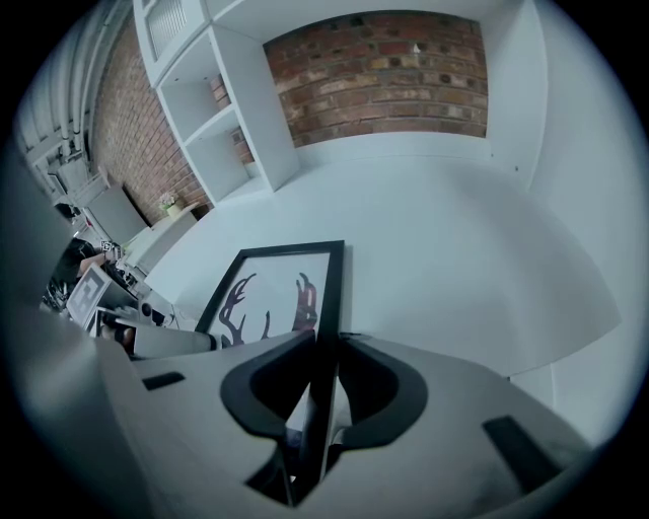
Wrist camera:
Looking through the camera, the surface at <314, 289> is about 6 inches away.
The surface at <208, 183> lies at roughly 17 inches from the camera.
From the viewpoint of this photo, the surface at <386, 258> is 6 inches away.
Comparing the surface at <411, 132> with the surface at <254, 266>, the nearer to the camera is the surface at <254, 266>.
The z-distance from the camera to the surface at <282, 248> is 8 inches.
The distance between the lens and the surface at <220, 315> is 6 inches.
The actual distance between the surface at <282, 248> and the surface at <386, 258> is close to 5 inches.
